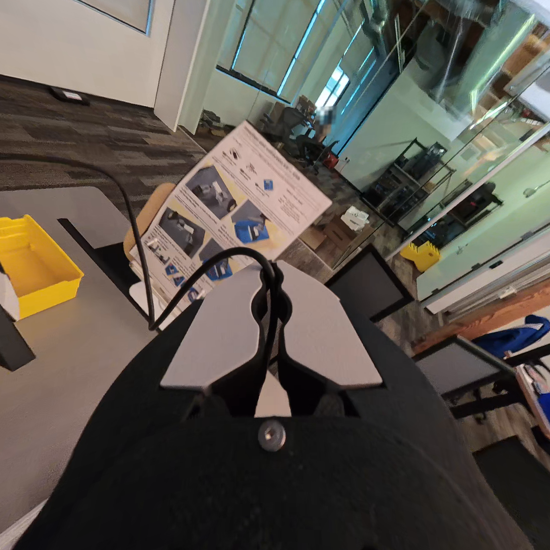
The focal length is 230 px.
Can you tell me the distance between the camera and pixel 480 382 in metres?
0.701

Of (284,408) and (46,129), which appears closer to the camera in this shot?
(284,408)

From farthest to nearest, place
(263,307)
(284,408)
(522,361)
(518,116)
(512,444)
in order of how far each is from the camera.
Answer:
(518,116)
(522,361)
(512,444)
(284,408)
(263,307)

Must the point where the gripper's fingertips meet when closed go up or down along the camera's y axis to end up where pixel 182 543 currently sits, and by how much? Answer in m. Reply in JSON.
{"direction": "down", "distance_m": 0.050}

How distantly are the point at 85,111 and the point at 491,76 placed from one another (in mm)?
5687

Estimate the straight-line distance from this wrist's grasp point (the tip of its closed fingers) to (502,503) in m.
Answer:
1.331

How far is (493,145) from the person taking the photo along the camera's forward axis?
13.818 feet

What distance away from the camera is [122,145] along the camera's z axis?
2284 millimetres

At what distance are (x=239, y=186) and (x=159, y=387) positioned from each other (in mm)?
512

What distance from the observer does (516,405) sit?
129.69 inches

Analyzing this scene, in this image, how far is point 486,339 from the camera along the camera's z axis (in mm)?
2388

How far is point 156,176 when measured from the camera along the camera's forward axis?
7.441ft

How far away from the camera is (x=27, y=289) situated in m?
0.546

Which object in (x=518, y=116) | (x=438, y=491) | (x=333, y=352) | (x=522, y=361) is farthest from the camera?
(x=518, y=116)

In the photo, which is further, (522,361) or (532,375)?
(532,375)

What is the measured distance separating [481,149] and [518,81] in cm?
262.9

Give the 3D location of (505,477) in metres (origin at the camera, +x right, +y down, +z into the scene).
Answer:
(0.804, 0.704, 0.804)

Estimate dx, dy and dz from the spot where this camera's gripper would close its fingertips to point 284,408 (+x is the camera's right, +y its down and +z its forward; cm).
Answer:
(2.9, 41.3, 55.9)

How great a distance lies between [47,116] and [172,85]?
1.433 m

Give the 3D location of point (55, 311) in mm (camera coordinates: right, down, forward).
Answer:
(-524, 88, 550)

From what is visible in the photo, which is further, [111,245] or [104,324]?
[111,245]

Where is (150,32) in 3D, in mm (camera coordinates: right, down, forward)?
(-1327, -2588, 2460)

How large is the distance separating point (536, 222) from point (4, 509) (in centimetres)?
474.1

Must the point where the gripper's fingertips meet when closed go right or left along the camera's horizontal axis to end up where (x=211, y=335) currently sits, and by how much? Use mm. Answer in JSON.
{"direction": "left", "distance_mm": 21}

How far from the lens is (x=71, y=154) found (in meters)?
1.855

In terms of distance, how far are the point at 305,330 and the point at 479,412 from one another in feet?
8.610

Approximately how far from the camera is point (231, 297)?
3.83 inches
